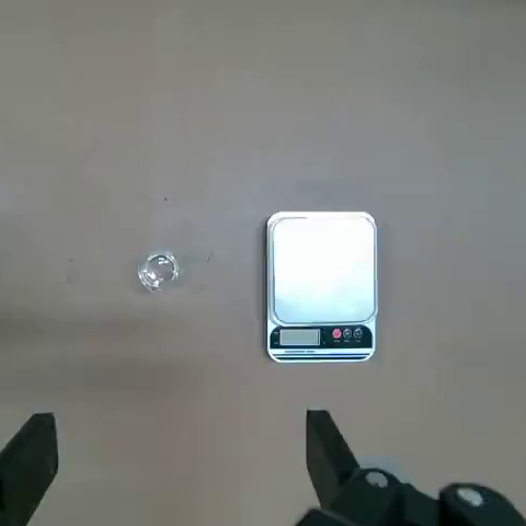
In gripper-forward terms, how far away is the scale located at (321,285) from the tips? Use mm.
406 mm from the fingertips.
Looking at the gripper, is the cup located at (157,272) off to its left or its right?
The answer is left.
In which direction and by how much should the end effector translate sideways to align with the scale located at (321,285)? Use mm.
About 156 mm to the right.
Distance the end effector must still advance to draw level with the cup located at (157,272)? Use mm.
Roughly 434 mm.
